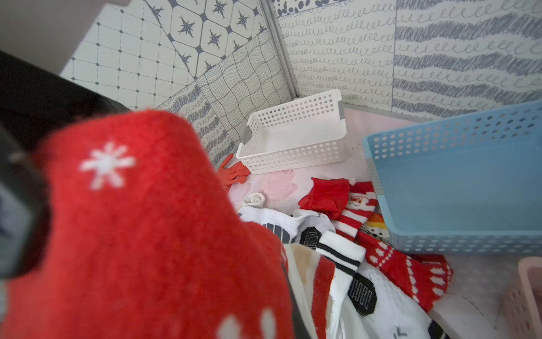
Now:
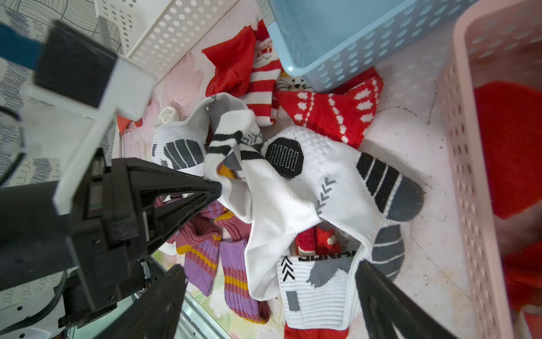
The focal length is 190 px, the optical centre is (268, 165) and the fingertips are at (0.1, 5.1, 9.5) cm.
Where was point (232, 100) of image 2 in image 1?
[327, 222]
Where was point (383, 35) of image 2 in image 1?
[459, 241]
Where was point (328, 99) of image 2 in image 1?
[406, 259]
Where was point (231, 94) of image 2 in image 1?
[328, 217]
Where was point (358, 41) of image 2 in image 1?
[443, 236]
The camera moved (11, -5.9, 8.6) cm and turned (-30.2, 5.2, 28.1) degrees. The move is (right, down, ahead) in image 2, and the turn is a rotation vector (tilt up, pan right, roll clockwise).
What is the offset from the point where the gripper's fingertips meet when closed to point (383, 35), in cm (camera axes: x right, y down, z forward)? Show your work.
In image 1: (459, 241)
Lens distortion: small
Corrected for the turn = (459, 241) rotated by (30.2, -5.2, -28.1) degrees = (426, 47)
Parallax in x = 426 − 383 = 43 px
Pixels from centre = 426 − 268 = 158 px
Depth = (focal length × move right − pixels from centre × move ahead) ÷ parallax = (190 × 11 − 158 × 8.6) ÷ 43 = (2090 − 1358.8) ÷ 43 = 731.2 ÷ 43 = 17.0 cm
Right of the camera ≈ 10.4 cm
Down from the camera ≈ -10.9 cm
From the fingertips = (right, down, depth) − fingertips = (10.4, -10.9, 17.0) − (0.1, 5.1, 9.5) = (10.3, -16.0, 7.5) cm
If I closed now, would that point be between the fingertips? no
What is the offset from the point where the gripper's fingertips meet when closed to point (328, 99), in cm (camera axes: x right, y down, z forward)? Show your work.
In image 1: (406, 259)
Lens distortion: small
Corrected for the turn = (406, 259) rotated by (30.2, -5.2, -28.1) degrees = (381, 89)
Parallax in x = 381 − 328 = 53 px
Pixels from centre = 381 − 268 = 113 px
Depth = (focal length × move right − pixels from centre × move ahead) ÷ parallax = (190 × 11 − 113 × 8.6) ÷ 53 = (2090 − 971.8) ÷ 53 = 1118.2 ÷ 53 = 21.1 cm
Right of the camera ≈ 6.7 cm
Down from the camera ≈ -6.8 cm
From the fingertips = (right, down, depth) − fingertips = (6.7, -6.8, 21.1) − (0.1, 5.1, 9.5) = (6.6, -11.9, 11.6) cm
If I closed now, would that point be between the fingertips? no
